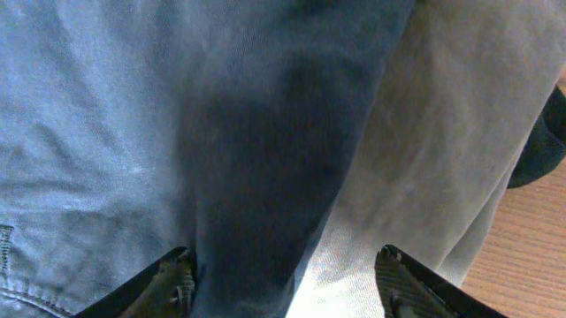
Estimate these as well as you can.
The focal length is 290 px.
(1) which way to nudge the arm for the grey garment at pixel (474, 67), left or right
Solution: Right, judging by the image.
(2) Say whether the arm needs to shift left or right to align with the navy garment at pixel (187, 104).
Solution: Left.
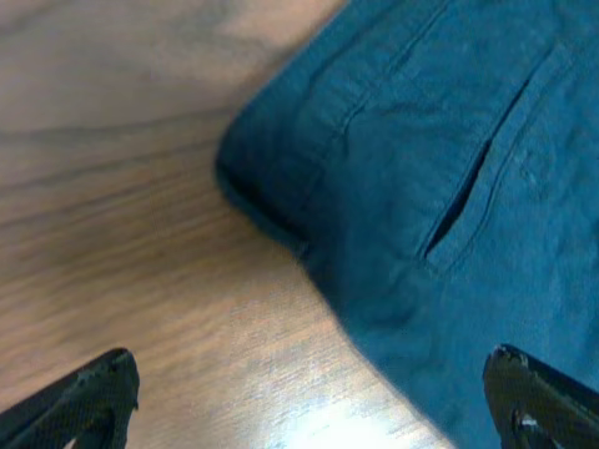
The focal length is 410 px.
(3) which way to nudge the arm for the blue cloth at pixel (463, 156), left or right
Solution: Right, judging by the image.
